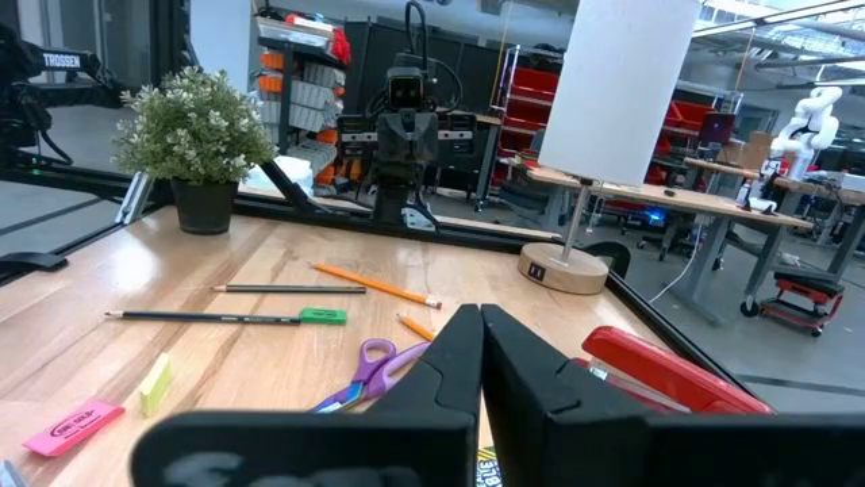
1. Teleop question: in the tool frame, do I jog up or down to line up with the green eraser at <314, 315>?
down
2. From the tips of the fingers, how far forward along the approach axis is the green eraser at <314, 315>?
30.7 cm
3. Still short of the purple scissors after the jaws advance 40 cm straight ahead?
no
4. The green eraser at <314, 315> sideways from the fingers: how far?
left by 13.9 cm
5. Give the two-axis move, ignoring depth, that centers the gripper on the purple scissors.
left by 6.5 cm, down by 18.7 cm
